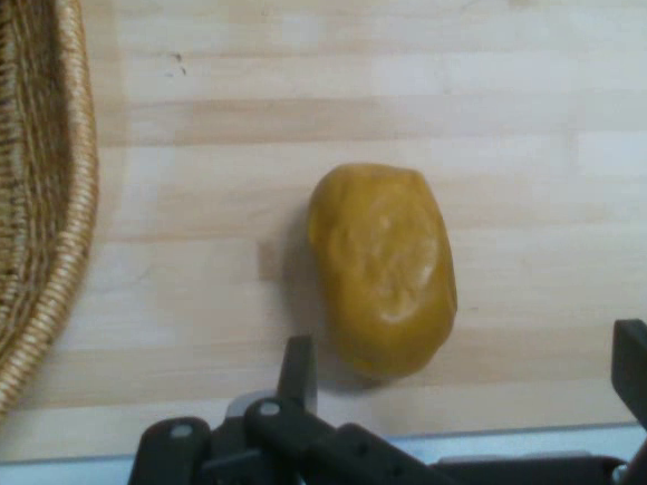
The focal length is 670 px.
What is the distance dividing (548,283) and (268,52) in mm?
177

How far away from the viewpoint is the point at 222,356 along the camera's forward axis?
11.60 inches

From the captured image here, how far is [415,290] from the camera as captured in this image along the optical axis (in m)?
0.256

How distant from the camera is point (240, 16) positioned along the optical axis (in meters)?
0.345

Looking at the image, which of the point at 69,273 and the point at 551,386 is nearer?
the point at 69,273

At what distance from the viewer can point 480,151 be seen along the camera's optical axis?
0.331 meters

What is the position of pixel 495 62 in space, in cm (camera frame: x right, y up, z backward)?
(8.9, 9.3, -34.6)

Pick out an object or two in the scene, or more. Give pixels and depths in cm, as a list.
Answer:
- cutting board (425, 104): 33.7 cm

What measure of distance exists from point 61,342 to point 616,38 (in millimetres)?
311

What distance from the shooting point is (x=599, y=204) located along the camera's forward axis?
12.85 inches

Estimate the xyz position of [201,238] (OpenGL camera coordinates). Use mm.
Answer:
(-56, 2, -309)

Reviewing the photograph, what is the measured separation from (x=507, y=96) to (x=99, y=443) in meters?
0.249

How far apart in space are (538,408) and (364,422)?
0.077 meters

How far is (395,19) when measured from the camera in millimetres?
350

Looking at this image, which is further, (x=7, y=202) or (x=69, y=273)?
(x=7, y=202)

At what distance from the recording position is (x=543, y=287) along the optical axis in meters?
0.313

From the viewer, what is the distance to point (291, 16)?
347 millimetres
